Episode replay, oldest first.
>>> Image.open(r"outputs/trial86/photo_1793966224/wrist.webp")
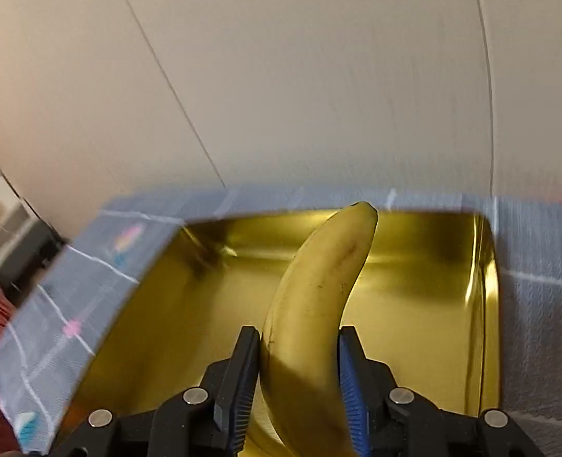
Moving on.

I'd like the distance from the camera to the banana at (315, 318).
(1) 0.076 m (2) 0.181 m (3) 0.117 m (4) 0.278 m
(3) 0.117 m
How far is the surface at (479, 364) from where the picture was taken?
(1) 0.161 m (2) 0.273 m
(1) 0.161 m
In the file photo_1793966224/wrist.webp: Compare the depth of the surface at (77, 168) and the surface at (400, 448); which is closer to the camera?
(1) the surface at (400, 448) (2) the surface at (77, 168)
(1) the surface at (400, 448)
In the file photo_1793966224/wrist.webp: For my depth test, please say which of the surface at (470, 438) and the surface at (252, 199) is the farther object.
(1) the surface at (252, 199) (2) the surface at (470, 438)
(1) the surface at (252, 199)
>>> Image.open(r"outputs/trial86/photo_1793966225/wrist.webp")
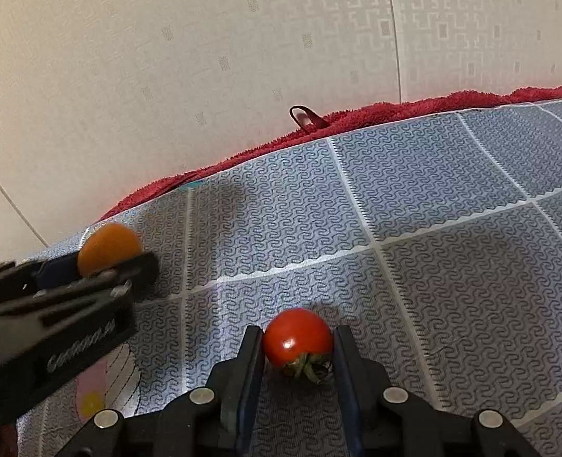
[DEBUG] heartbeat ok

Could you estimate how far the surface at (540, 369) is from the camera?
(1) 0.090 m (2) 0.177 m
(1) 0.090 m
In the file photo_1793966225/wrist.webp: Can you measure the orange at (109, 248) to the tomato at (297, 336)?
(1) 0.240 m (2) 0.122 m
(2) 0.122 m
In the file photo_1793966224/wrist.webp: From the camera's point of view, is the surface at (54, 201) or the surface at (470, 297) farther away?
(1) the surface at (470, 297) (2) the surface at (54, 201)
(2) the surface at (54, 201)
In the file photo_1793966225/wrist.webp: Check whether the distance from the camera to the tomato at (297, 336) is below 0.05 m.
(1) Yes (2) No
(2) No
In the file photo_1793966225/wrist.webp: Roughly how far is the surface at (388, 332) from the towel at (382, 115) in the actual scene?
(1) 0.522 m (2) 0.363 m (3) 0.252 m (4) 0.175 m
(4) 0.175 m
